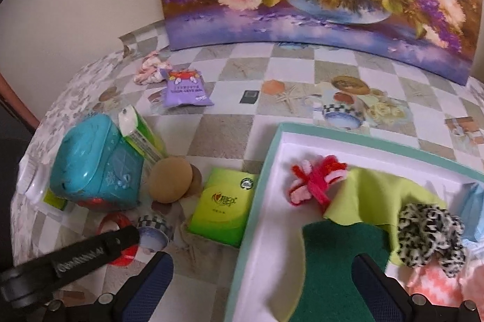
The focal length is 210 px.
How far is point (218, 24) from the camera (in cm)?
28.3
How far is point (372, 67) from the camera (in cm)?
25.5
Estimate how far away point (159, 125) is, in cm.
25.2
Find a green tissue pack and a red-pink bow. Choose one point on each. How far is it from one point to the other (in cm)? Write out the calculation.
Green tissue pack: pixel (225, 210), depth ≈ 16.9 cm
Red-pink bow: pixel (312, 178), depth ≈ 16.9 cm
Offset in the image plane ≈ 7.4 cm
Depth offset = 16.9 - 16.9 = 0.0 cm
Distance = √(offset in the image plane² + depth offset²) = √(7.4² + 0.0²) = 7.4 cm
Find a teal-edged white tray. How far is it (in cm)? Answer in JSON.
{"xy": [260, 189], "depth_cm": 17.0}
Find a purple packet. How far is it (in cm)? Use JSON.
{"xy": [185, 88], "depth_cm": 23.3}
